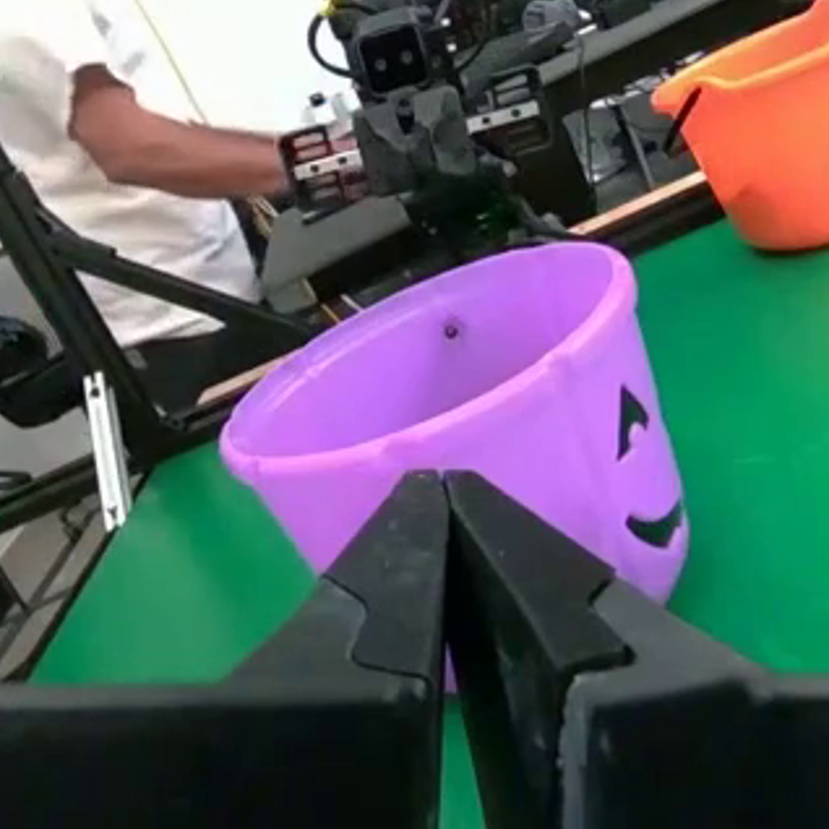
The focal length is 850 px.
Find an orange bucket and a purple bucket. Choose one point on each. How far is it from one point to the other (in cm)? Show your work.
Orange bucket: at (788, 108), depth: about 52.1 cm
Purple bucket: at (499, 332), depth: about 41.7 cm
Difference in the image plane: about 24.2 cm
Depth difference = 52.1 - 41.7 = 10.4 cm
Total distance = sqrt(difference in the image plane^2 + depth difference^2) = sqrt(24.2^2 + 10.4^2) = 26.3 cm
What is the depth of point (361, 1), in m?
0.606
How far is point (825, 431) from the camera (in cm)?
39.9
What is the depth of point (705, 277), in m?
0.622
